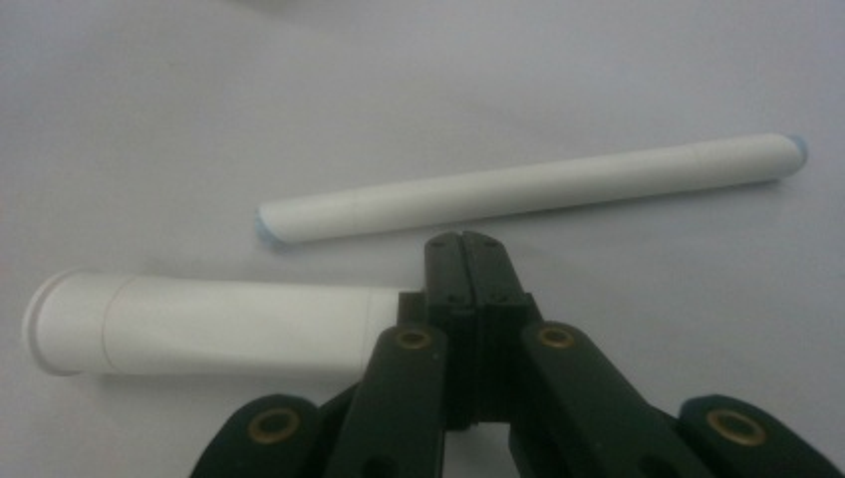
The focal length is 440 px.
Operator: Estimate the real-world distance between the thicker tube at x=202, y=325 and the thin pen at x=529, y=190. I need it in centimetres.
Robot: 9 centimetres.
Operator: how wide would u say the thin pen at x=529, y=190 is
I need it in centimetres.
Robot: 1 centimetre.
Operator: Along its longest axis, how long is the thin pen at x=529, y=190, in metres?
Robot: 0.14 metres.
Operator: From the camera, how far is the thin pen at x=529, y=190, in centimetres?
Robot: 11 centimetres.
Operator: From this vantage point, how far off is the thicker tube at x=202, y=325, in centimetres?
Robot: 11 centimetres.
